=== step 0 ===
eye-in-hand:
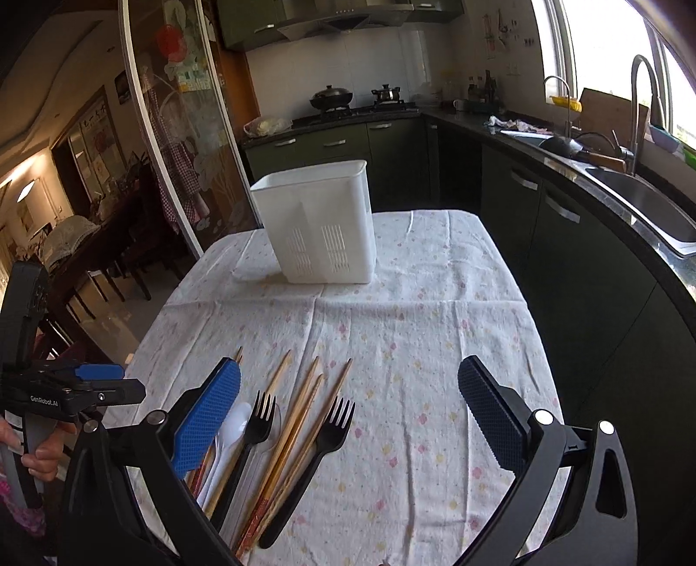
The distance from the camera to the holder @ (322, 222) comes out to 317 millimetres.
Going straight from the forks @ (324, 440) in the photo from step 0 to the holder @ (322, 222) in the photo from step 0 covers 240 millimetres.
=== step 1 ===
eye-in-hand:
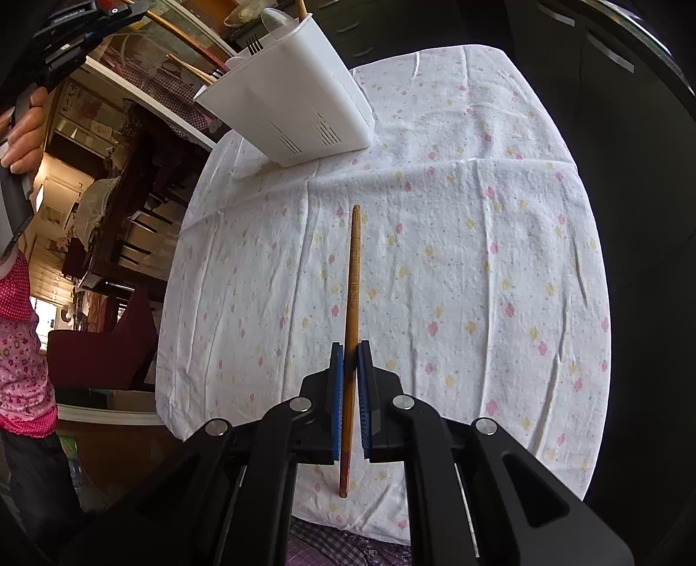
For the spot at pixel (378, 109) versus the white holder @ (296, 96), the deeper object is the spot at pixel (378, 109).
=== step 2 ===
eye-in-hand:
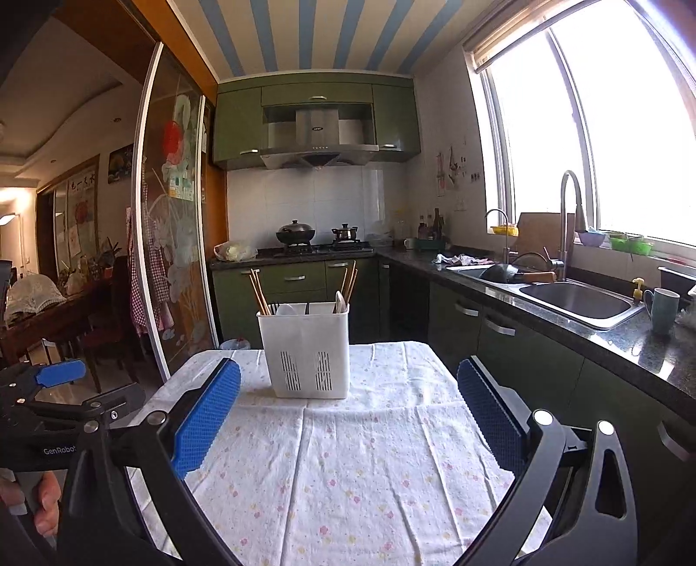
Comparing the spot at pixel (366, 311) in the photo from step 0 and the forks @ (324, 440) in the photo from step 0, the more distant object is the spot at pixel (366, 311) in the photo from step 0.
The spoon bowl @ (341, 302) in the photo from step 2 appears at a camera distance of 431 millimetres.
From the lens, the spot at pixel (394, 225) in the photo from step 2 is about 2551 millimetres away.
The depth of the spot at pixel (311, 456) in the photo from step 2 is 303 millimetres.
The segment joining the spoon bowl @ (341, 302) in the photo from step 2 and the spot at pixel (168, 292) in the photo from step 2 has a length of 1272 millimetres.
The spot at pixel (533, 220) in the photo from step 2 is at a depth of 1073 millimetres.
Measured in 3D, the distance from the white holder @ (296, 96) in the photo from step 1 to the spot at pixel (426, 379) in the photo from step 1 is 265 millimetres.
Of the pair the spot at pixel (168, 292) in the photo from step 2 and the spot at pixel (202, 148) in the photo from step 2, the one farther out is the spot at pixel (202, 148) in the photo from step 2.
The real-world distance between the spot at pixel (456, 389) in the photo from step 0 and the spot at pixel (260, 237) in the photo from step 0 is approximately 483 millimetres.
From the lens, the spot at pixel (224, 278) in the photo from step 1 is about 325 millimetres away.
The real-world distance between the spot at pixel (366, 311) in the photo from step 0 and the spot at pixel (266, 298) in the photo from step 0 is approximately 152 millimetres.
